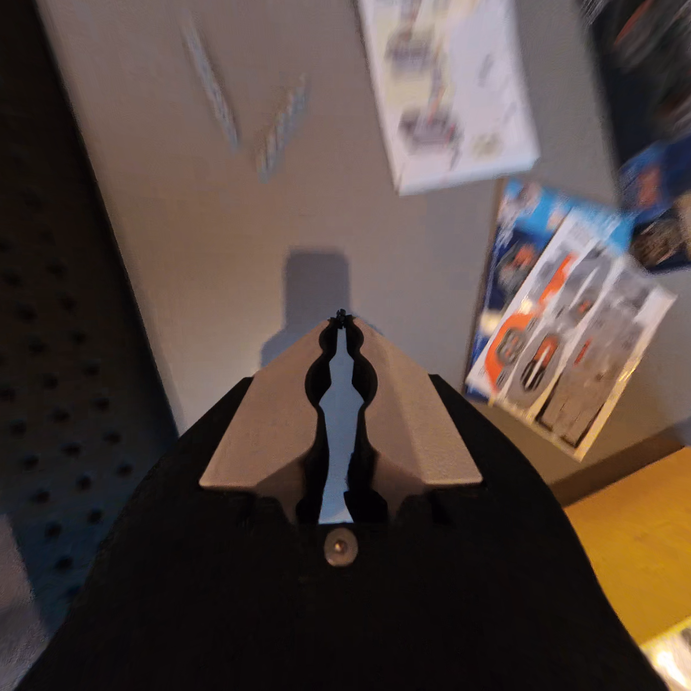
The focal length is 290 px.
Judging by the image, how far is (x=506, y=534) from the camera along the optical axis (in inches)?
2.18

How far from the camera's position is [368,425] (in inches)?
3.06

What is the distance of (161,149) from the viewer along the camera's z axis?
206 millimetres

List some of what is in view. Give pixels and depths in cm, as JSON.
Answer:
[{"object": "bare grey worktop", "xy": [179, 231], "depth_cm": 20.8}, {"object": "sticker sheet", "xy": [568, 355], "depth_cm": 25.1}, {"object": "instruction sheet", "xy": [448, 93], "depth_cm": 23.4}, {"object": "dark perforated panel", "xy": [56, 336], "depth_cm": 17.8}]

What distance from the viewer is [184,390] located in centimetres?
20.8

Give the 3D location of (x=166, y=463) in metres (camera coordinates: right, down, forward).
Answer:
(-0.042, 0.028, 0.069)

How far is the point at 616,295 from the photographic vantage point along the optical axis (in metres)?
0.257

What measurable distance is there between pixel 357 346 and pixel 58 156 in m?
0.229

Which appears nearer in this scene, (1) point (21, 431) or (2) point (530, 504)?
(2) point (530, 504)

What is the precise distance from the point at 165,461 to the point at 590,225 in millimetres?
340

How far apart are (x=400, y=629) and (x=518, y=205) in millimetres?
289

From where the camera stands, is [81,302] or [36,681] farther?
[81,302]

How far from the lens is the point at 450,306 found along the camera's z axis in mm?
239

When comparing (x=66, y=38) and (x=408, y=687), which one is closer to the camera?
(x=408, y=687)

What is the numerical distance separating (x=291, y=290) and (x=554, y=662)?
0.211 m

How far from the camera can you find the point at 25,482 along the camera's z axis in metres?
0.174

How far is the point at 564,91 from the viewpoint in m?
0.252

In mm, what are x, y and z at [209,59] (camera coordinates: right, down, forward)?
(-99, -208, 211)
